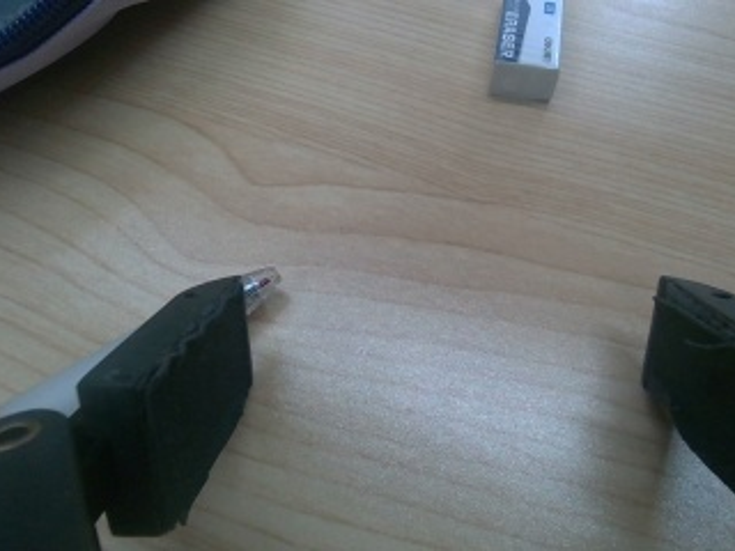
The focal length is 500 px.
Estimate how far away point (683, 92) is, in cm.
14.1
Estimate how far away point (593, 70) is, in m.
0.146
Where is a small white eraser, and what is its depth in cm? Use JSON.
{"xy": [538, 24], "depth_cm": 13.9}
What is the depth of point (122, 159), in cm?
13.0
